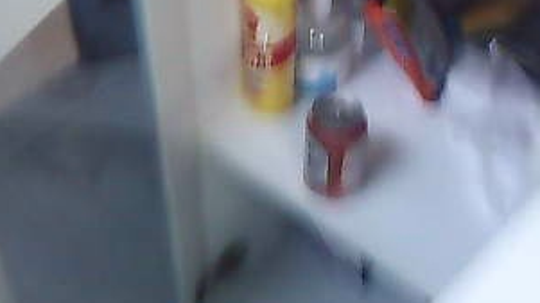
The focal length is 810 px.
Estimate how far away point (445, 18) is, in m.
1.04
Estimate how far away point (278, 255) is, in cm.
141.5
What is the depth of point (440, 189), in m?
0.93
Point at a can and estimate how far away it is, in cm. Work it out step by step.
Location: (336, 119)
Edge pixels: (332, 196), (340, 96)
Apparent size = √((340 − 332)² + (196 − 96)²) = 100 px
Real size ≈ 11.4 cm
Distance = focal length × real size / apparent size = 810 × 11.4 / 100 = 92.3 cm
